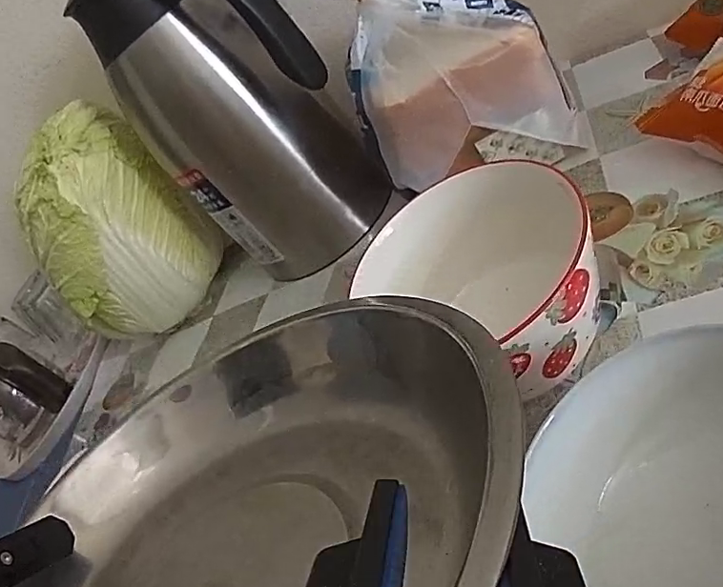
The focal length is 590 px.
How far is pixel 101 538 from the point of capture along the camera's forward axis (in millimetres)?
210

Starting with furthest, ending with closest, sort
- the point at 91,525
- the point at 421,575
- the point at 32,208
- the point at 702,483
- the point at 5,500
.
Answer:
1. the point at 5,500
2. the point at 32,208
3. the point at 91,525
4. the point at 702,483
5. the point at 421,575

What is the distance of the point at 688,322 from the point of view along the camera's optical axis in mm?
220

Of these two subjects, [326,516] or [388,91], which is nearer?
[326,516]

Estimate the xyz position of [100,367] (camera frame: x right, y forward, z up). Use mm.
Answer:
(-279, 577, -73)

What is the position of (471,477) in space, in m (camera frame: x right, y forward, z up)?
(0.026, 0.136, -0.045)

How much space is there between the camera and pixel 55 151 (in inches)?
15.69

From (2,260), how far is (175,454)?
66.6 centimetres

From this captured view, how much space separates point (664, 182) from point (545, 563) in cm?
25.5

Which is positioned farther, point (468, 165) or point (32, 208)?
point (32, 208)

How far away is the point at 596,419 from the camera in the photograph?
172 mm

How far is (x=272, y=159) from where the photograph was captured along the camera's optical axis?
0.380 metres

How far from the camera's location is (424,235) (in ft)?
0.946

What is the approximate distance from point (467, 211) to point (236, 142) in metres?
0.169

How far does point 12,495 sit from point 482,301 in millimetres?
567

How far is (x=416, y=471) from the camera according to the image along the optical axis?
0.156 meters

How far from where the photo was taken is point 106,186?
1.358 ft
